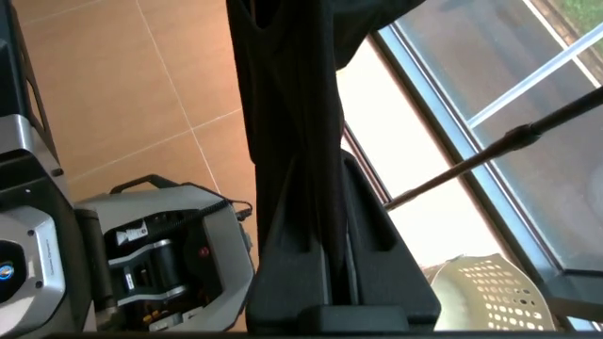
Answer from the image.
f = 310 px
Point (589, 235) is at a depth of 1.070 meters.
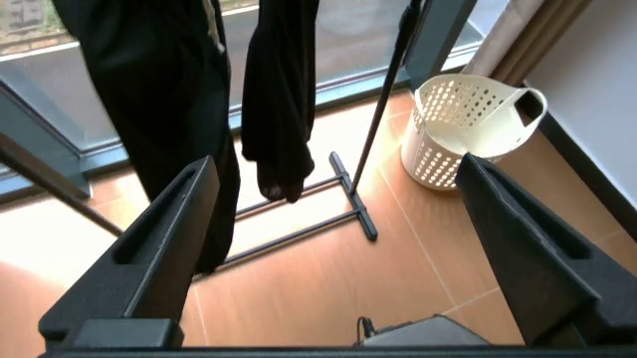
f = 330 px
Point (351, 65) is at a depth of 1.467 meters.
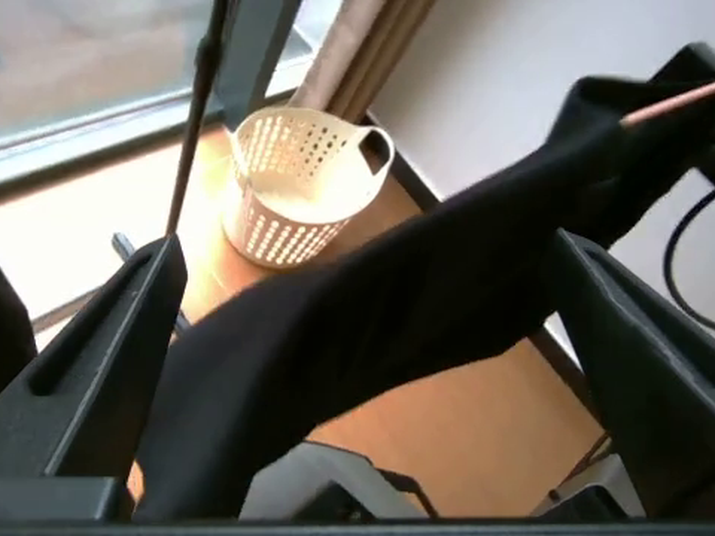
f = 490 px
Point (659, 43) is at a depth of 1.202 meters.
